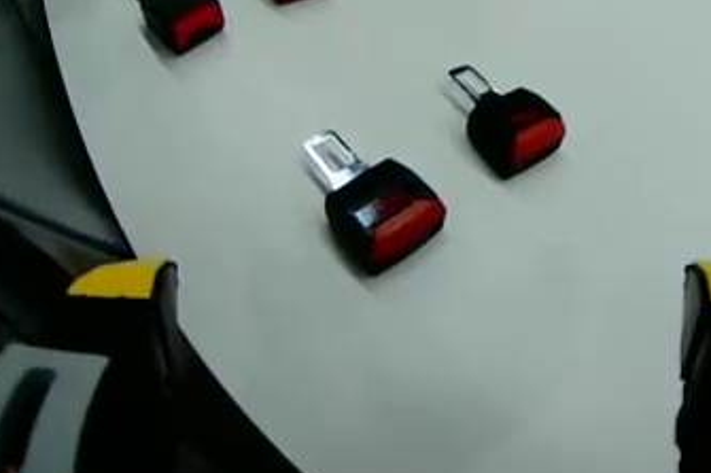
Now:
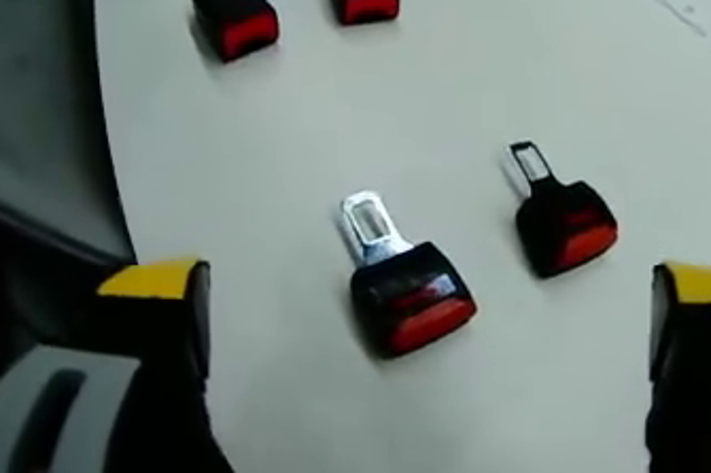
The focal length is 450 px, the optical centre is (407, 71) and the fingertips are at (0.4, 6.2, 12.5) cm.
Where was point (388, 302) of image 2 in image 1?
[363, 218]
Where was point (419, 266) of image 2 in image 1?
[384, 181]
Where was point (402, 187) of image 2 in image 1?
[356, 121]
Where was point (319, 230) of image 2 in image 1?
[286, 172]
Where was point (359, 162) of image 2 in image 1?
[313, 110]
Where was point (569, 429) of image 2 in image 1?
[563, 315]
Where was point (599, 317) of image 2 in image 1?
[565, 207]
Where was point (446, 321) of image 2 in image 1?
[420, 225]
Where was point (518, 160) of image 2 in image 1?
[459, 82]
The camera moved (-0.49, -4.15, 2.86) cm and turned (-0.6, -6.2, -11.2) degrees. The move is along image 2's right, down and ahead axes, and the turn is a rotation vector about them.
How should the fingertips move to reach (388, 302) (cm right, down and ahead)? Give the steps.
Same point in image 1: (363, 218)
Lens distortion: too large to triangulate
Depth by eye ≈ 18.5 cm
Right of the camera ≈ -0.9 cm
Down from the camera ≈ 10.5 cm
Offset = (right, down, depth) − fingertips = (-0.9, 10.5, 18.5) − (0.4, 6.2, 12.5) = (-1.3, 4.3, 6.0) cm
Between the fingers? no
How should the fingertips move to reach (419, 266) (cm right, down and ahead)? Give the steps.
Same point in image 1: (384, 181)
Lens distortion: too large to triangulate
Depth by eye ≈ 20.0 cm
Right of the camera ≈ 0.6 cm
Down from the camera ≈ 9.3 cm
Offset = (right, down, depth) − fingertips = (0.6, 9.3, 20.0) − (0.4, 6.2, 12.5) = (0.2, 3.1, 7.5) cm
Between the fingers? no
